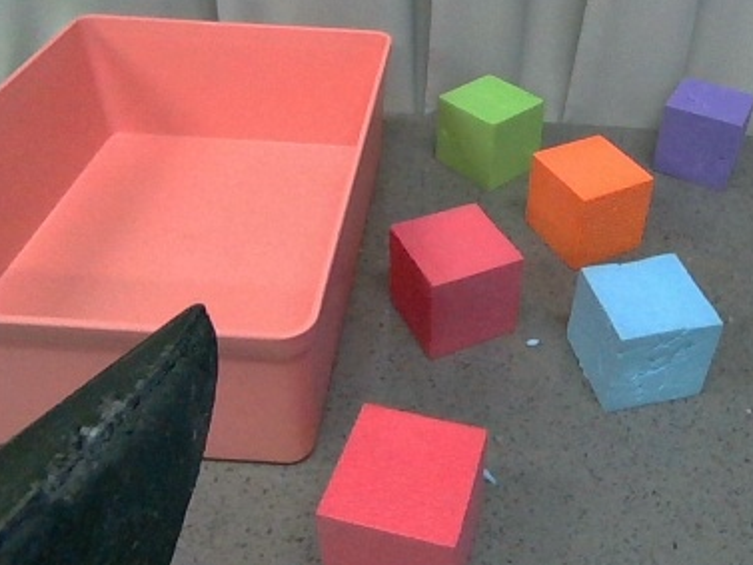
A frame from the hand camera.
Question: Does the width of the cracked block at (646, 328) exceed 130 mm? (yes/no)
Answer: No.

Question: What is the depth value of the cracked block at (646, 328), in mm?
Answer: Roughly 424 mm from the viewpoint.

